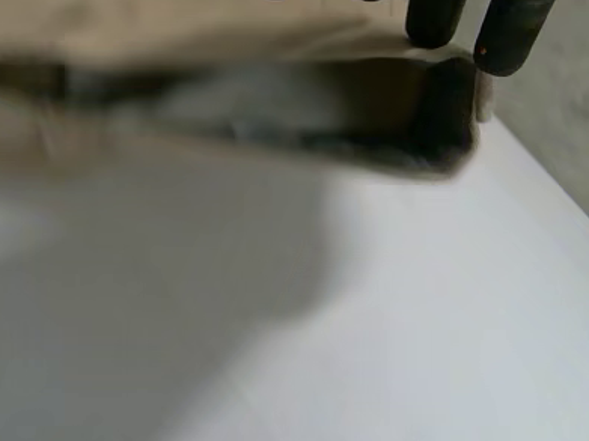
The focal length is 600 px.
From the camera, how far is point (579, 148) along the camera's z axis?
62.0 centimetres

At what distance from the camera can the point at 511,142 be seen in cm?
63.0

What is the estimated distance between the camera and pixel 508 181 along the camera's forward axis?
56.1 centimetres

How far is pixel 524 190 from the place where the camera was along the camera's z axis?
1.862 feet

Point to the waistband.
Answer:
(228, 97)
